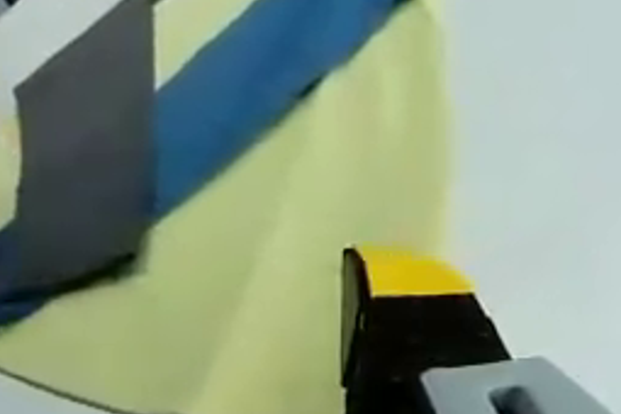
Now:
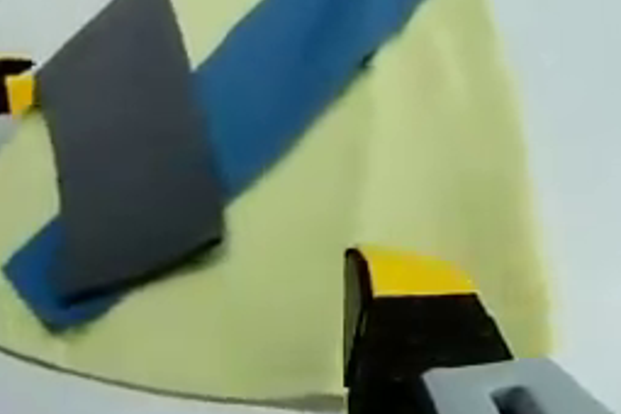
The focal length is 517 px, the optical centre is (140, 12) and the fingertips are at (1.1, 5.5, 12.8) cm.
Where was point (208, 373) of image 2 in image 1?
[111, 382]
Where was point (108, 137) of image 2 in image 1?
[68, 151]
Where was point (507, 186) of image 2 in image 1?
[427, 215]
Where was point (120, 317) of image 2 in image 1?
[42, 321]
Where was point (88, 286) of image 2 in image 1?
[21, 289]
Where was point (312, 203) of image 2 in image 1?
[233, 225]
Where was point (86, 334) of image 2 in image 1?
[10, 334]
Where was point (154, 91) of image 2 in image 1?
[117, 108]
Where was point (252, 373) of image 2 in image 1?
[151, 387]
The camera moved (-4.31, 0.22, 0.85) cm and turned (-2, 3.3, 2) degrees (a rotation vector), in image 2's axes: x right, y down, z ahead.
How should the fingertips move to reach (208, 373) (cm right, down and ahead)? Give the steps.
Match in image 1: (111, 382)
Lens distortion: too large to triangulate
Depth by eye ≈ 15.3 cm
Right of the camera ≈ 2.4 cm
Down from the camera ≈ 13.1 cm
Offset = (right, down, depth) − fingertips = (2.4, 13.1, 15.3) − (1.1, 5.5, 12.8) = (1.3, 7.6, 2.5) cm
Between the fingers? no
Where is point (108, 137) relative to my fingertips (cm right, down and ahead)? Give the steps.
Match in image 1: (68, 151)
Lens distortion: small
With the camera's turn undone = (68, 151) rotated by (2, -3.3, -2) degrees = (43, 136)
Disparity in x = 43 − 108 = -65 px
Pixels from centre = 43 − 140 = -97 px
Depth = (focal length × move right − pixels from centre × move ahead) / disparity = (517 × (-4.31) − (-97) × 0.85) / (-65) = (-2228.27 − (-82.45)) / (-65) = -2145.82 / (-65) = 33.0 cm
Right of the camera ≈ -2.1 cm
Down from the camera ≈ 8.2 cm
Offset = (right, down, depth) − fingertips = (-2.1, 8.2, 33.0) − (1.1, 5.5, 12.8) = (-3.2, 2.7, 20.2) cm
Between the fingers? no
